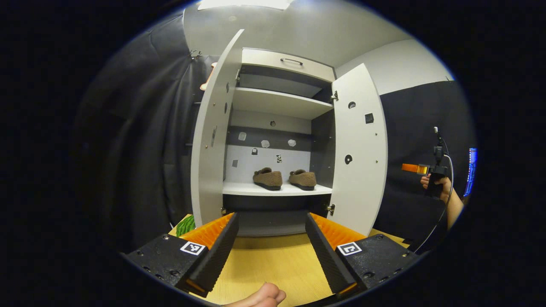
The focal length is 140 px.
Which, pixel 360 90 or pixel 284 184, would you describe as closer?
pixel 360 90

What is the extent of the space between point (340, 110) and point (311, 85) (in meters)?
0.25

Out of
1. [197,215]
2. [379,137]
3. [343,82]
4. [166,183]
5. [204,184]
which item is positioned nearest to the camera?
[197,215]

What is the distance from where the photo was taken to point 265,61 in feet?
1.57

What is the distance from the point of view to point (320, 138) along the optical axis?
69.4cm

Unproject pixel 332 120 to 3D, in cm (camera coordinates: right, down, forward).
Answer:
(28.4, -19.5, 58.5)

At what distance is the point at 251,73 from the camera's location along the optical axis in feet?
1.79

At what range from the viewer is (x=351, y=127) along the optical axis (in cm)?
44.5

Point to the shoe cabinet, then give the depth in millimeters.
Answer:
(281, 64), 493 millimeters

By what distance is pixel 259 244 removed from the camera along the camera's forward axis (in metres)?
0.49

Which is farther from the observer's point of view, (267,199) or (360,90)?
(267,199)

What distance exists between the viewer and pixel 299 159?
2.587 feet

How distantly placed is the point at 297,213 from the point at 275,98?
663 mm

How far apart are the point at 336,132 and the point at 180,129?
84.0 cm

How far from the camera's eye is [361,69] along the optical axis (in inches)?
12.93

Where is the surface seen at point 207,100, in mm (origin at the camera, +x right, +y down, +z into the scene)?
(-112, -110, 201)

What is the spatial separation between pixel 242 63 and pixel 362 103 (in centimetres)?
52.7

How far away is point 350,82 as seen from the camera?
1.359 feet
